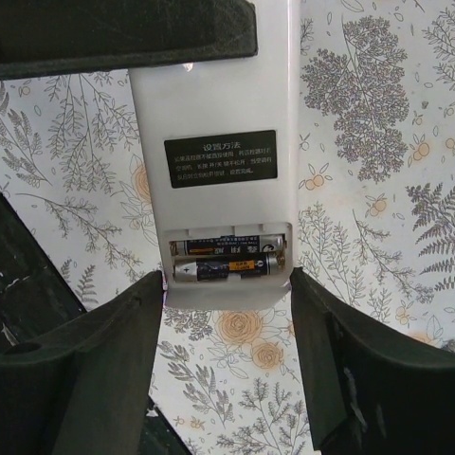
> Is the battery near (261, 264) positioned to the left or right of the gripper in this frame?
right
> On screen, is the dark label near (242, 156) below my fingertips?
no
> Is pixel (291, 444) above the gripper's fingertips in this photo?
no
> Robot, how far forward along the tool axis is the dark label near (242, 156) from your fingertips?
approx. 0.7 inches
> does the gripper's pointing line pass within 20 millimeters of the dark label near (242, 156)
no
